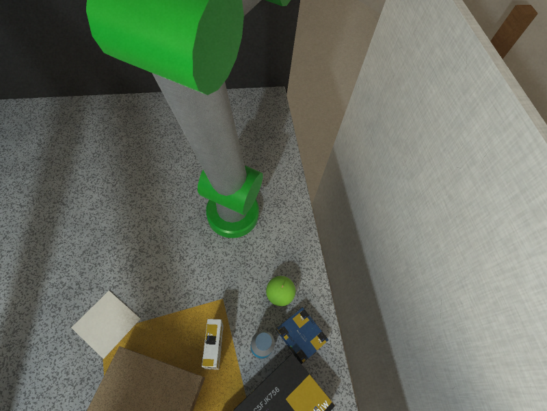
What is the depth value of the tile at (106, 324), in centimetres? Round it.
The camera is separated from the tile at (106, 324) by 71 centimeters.
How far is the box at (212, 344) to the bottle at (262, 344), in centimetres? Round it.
The distance of the box at (212, 344) from the bottle at (262, 344) is about 9 centimeters.
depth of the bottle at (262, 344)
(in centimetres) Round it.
Relative to the camera, the bottle at (262, 344) sits at a depth of 63 centimeters.
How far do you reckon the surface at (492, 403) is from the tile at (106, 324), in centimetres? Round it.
Going straight from the surface at (492, 403) to the tile at (106, 324) covers 77 centimeters.
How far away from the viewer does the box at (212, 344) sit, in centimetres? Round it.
In this image, the depth of the box at (212, 344) is roughly 64 centimeters.
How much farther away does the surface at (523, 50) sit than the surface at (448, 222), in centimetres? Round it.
The difference in camera distance, the surface at (523, 50) minus the surface at (448, 222), is 148 centimeters.
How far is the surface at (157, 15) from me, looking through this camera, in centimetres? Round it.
The z-distance from the camera to the surface at (157, 15) is 28 centimeters.
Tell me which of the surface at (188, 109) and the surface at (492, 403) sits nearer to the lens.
Weighing the surface at (188, 109) against the surface at (492, 403) for camera distance, the nearer is the surface at (188, 109).
